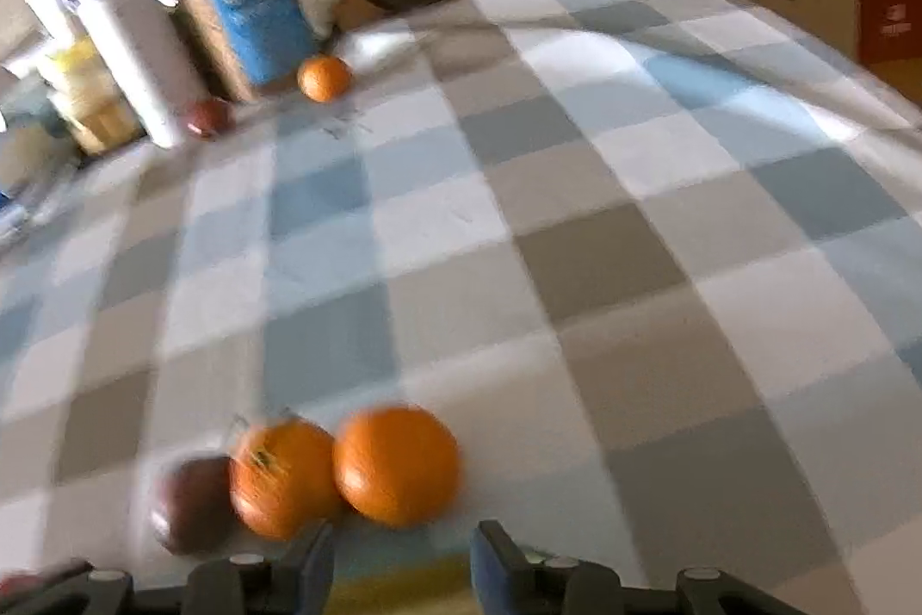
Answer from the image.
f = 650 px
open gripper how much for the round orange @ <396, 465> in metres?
0.042
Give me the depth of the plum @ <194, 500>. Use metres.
0.217
